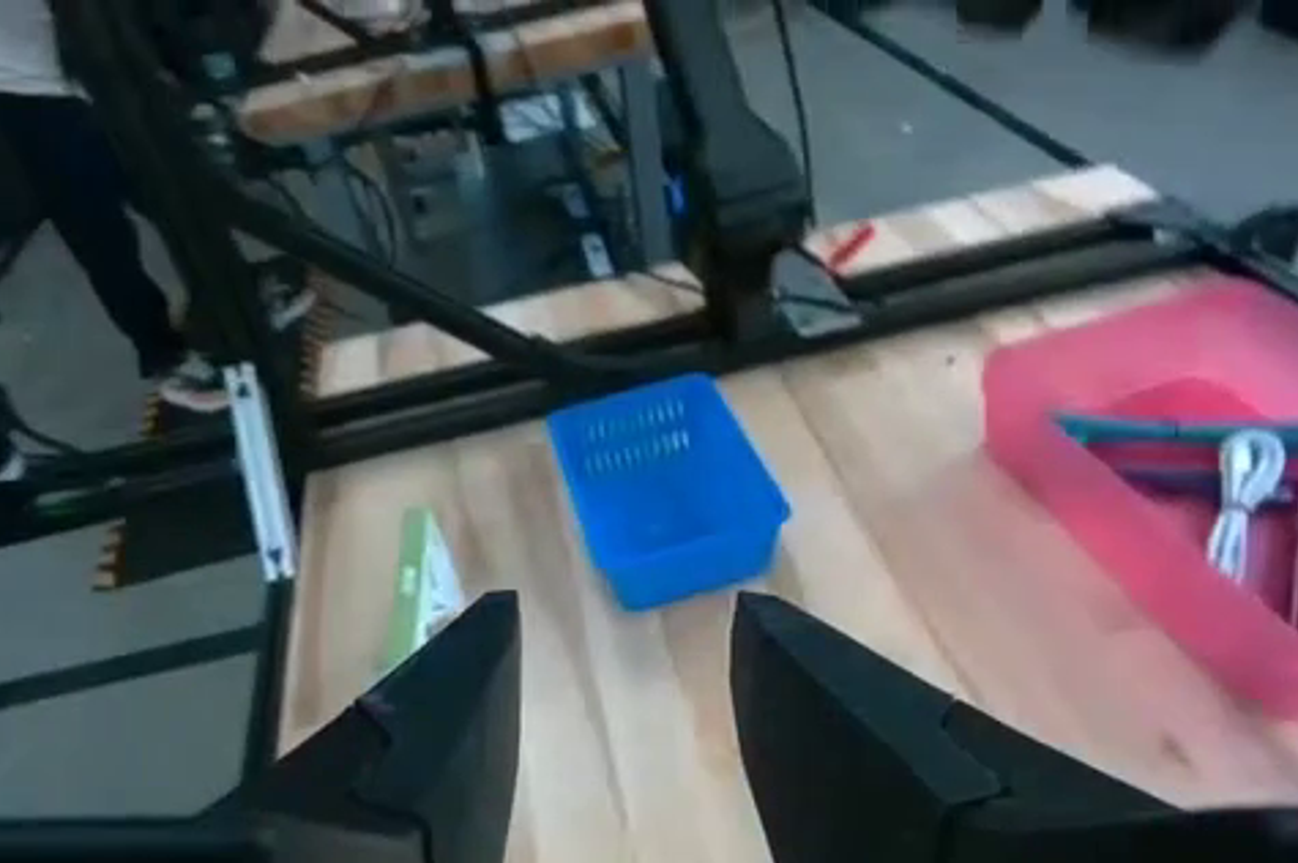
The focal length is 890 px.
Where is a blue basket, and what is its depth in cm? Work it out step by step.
Pixel: (676, 492)
Edge pixels: (580, 519), (762, 458)
Size in the image = √((762 − 580)² + (519 − 458)²) = 192 px
Physical size ≈ 12.8 cm
Depth = focal length × physical size / size in the image = 890 × 12.8 / 192 = 59.3 cm
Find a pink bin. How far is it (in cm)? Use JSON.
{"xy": [1222, 353], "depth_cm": 58.2}
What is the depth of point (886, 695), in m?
0.078
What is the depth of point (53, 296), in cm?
310.6
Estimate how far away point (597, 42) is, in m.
1.469
